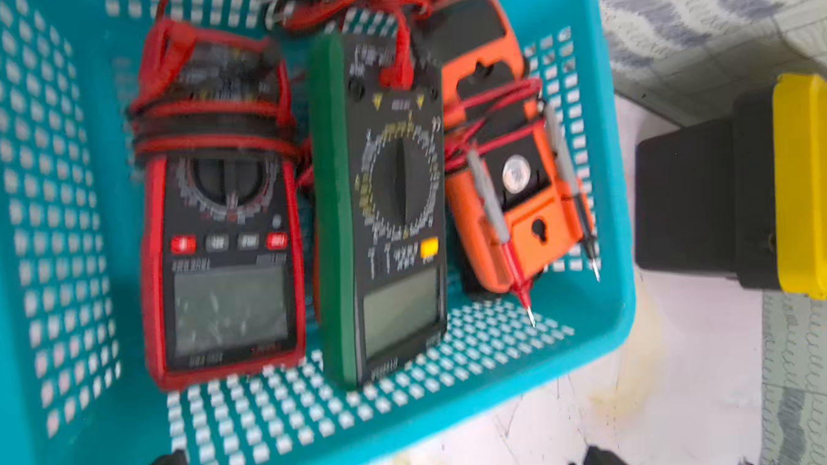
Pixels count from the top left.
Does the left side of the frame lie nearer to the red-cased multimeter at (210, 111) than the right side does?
yes
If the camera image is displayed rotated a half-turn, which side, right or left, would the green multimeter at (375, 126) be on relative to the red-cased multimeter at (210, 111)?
left
